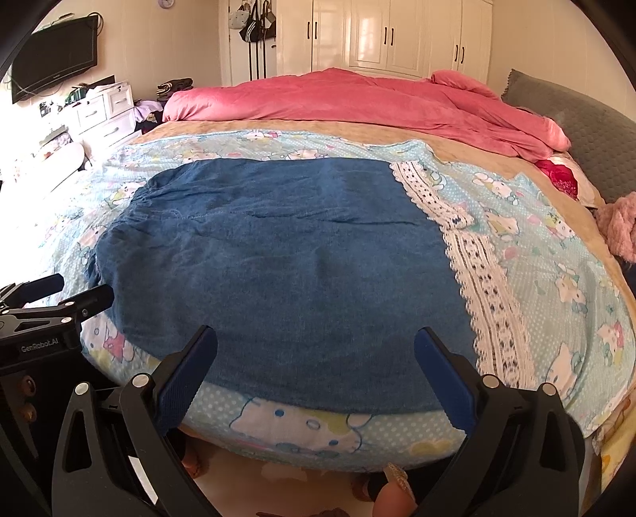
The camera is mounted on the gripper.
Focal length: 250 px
**Question:** Estimate the distance between the camera and the spot at (430, 163). No need to be exact.
**Answer:** approx. 41 centimetres

**Question:** What's the camera's distance to the spot at (121, 266)? No need to be exact.
**Answer:** approx. 19 centimetres

**Question:** Length of the straight line joining the spot at (185, 73) and the pink duvet near (357, 99)? No need to be exact.
**Answer:** approx. 255 centimetres

**Question:** How far into the scene is the pink duvet near (357, 99), counting from the camera? No need to be exact.
**Answer:** approx. 67 centimetres

**Question:** What is the depth value of the spot at (307, 177)? No need to be exact.
**Answer:** approx. 37 centimetres

**Question:** Between the spot at (430, 163) and the spot at (307, 177), what's the distance? No need to be exact.
**Answer:** approx. 25 centimetres

**Question:** Distance of the spot at (285, 401) from the lens? No need to be exact.
**Answer:** approx. 15 centimetres

